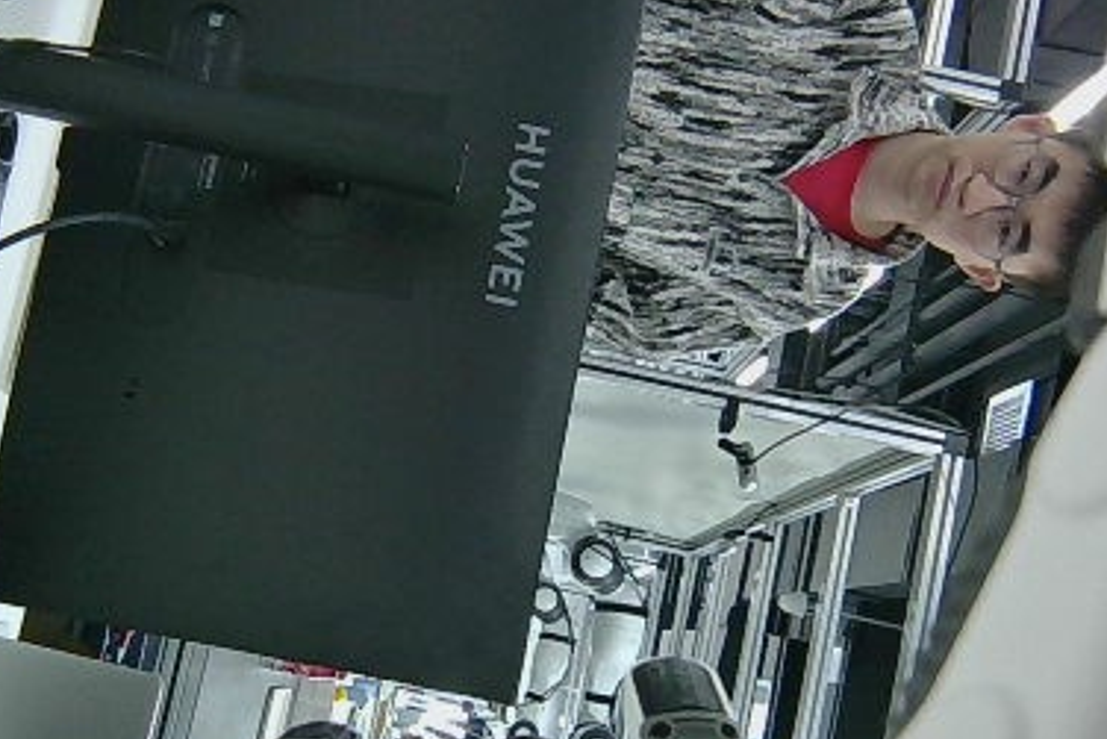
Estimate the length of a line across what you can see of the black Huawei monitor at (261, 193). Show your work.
Real span ≈ 31.9 cm
Edges: (61, 156), (597, 257)
Apparent span = √((597 - 61)² + (257 - 156)²) = 545 px
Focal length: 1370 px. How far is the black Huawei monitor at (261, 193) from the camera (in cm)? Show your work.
Distance from the camera = focal length × real span / apparent span = 1370 × 31.9 / 545 = 80.2 cm
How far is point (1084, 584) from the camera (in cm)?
9.5
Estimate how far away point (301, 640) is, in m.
0.730
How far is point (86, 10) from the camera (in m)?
1.059
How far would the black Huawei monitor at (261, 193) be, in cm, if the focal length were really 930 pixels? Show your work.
Distance from the camera = focal length × real span / apparent span = 930 × 31.9 / 545 = 54.4 cm
